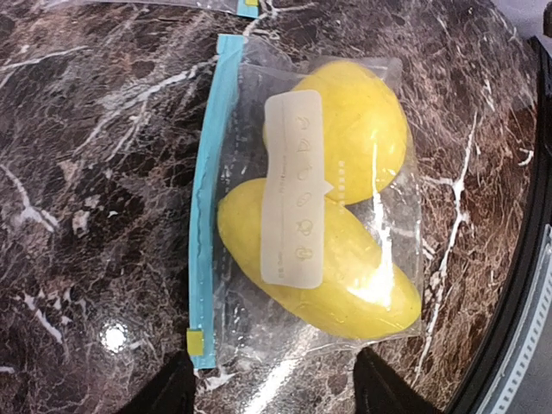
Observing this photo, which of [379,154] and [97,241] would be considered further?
[97,241]

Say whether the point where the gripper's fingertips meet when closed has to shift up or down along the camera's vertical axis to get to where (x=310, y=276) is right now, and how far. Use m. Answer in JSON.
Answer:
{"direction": "up", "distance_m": 0.025}

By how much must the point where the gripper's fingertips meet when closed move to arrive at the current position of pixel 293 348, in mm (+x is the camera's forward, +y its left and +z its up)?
(83, -14, -36)

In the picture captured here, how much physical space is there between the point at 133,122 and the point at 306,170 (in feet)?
0.398

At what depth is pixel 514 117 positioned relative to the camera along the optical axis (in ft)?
0.873

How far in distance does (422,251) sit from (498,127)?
19.3cm

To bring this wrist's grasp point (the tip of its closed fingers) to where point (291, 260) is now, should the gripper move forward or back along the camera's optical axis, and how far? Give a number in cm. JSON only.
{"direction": "forward", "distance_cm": 3.3}

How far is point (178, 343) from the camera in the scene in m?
0.161

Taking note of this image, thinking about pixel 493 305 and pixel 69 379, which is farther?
pixel 493 305

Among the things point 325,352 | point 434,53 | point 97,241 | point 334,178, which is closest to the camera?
point 334,178

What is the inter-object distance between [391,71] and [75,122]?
251mm

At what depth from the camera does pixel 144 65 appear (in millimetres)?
179

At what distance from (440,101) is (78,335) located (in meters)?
0.344

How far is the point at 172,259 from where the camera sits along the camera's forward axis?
167 mm

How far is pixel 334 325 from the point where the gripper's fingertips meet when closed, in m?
0.050

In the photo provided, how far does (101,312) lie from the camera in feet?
0.501

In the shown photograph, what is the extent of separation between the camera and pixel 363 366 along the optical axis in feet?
0.271

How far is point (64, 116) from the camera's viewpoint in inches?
6.38

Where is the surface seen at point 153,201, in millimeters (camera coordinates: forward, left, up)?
(169, 70, 4)

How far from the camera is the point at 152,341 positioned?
15.7 cm

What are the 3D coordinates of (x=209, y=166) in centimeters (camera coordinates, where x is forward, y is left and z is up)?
(15.9, 3.3, 2.3)

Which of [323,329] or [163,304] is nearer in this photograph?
[323,329]

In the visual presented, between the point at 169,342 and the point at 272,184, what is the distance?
11.5 centimetres

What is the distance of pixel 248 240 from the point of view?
0.441 feet

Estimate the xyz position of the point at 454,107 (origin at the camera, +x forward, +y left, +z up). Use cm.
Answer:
(23.7, -18.0, 9.8)

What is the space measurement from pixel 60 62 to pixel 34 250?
13.7 cm

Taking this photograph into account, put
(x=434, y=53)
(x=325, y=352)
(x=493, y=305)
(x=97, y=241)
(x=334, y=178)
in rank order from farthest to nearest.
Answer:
(x=434, y=53) → (x=493, y=305) → (x=325, y=352) → (x=97, y=241) → (x=334, y=178)
